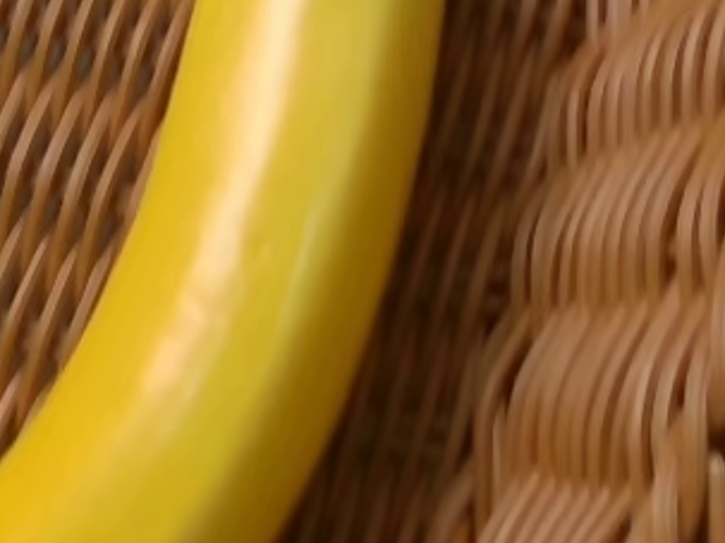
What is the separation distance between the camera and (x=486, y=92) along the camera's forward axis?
234 millimetres

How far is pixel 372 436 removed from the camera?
226 millimetres

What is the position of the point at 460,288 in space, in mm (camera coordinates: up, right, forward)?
(-3, 15, 230)

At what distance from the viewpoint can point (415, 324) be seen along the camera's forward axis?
22.8 centimetres

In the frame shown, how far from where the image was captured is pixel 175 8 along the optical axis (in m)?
0.242

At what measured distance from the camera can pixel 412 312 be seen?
22.8 cm

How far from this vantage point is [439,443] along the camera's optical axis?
22.4 cm

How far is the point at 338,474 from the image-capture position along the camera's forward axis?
225mm

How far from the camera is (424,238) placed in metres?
0.230

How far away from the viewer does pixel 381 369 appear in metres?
0.227

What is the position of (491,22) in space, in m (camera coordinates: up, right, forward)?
(0.041, 0.021, 0.236)
